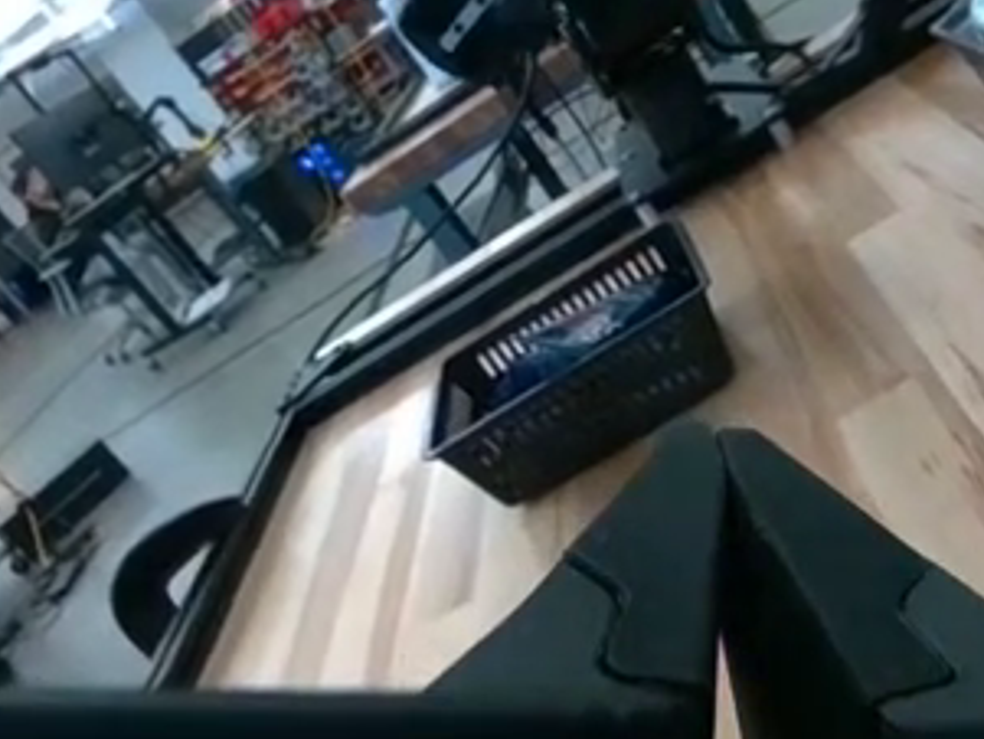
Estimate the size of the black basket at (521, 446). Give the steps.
True size ≈ 14.2 cm
Edge pixels: (438, 457), (704, 297)
Apparent size = √((704 - 438)² + (457 - 297)²) = 310 px
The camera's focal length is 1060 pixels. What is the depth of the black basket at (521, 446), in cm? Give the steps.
Depth = focal length · true size / apparent size = 1060 · 14.2 / 310 = 48.6 cm
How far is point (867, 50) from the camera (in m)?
0.73
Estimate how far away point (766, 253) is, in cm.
59.9
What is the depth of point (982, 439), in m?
0.37
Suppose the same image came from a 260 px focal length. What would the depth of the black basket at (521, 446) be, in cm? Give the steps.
Depth = focal length · true size / apparent size = 260 · 14.2 / 310 = 11.9 cm
